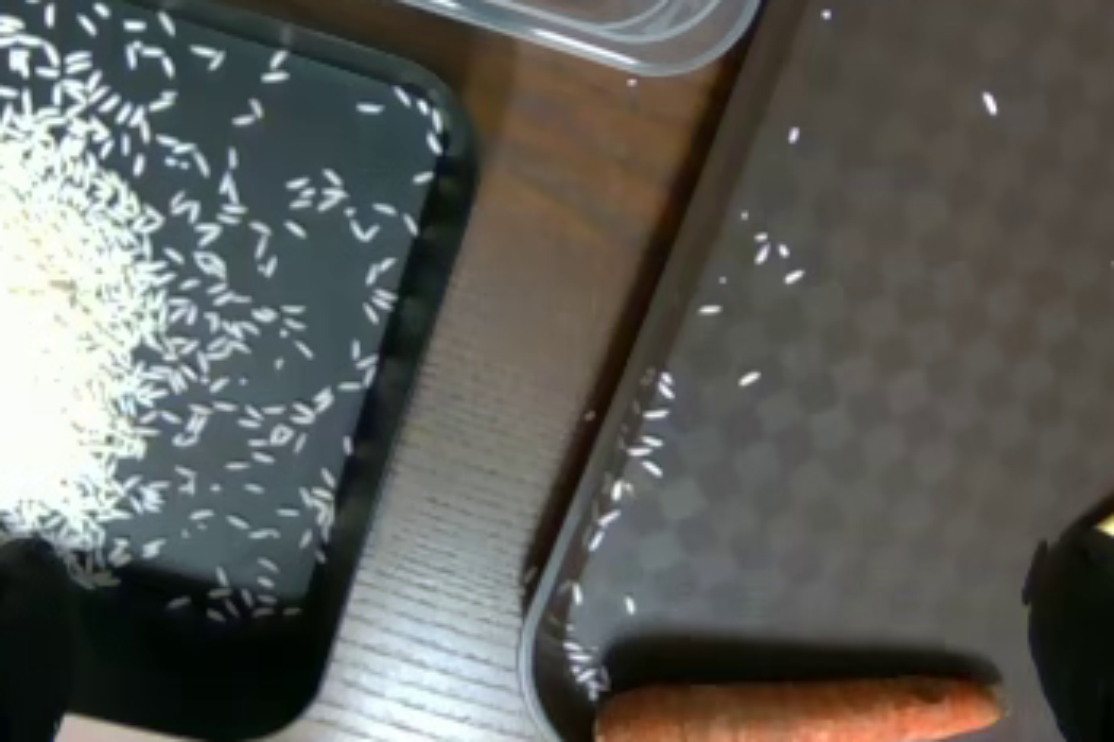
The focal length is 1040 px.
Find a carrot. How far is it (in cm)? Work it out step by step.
Position in the image: (682, 734)
Opposite edges: (596, 737), (981, 726)
Size in the image = √((981 - 596)² + (737 - 726)²) = 385 px
Actual size ≈ 12.7 cm
Depth = focal length × actual size / size in the image = 1040 × 12.7 / 385 = 34.3 cm
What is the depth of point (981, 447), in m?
0.317
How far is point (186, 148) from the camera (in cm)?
27.9
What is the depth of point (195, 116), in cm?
27.8
